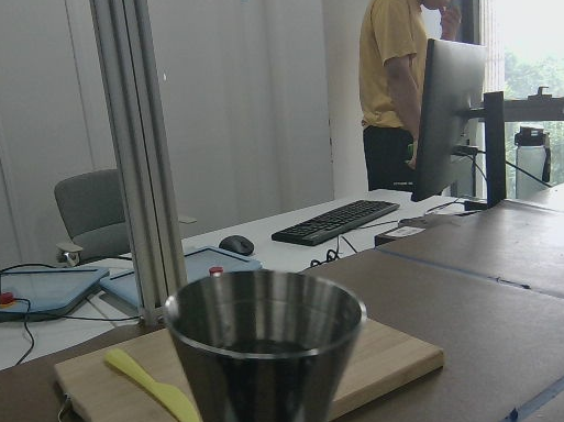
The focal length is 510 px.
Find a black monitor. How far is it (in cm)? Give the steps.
Position in the image: (454, 79)
Endpoints: (442, 190), (457, 43)
Span in pixels = sqrt((457 - 442)**2 + (190 - 43)**2) = 148 px
Actual span ~ 31.1 cm
Distance = focal length * actual span / span in pixels = 510 * 31.1 / 148 = 107.2 cm
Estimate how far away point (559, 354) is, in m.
0.505
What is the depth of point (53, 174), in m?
2.446
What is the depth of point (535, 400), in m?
0.437
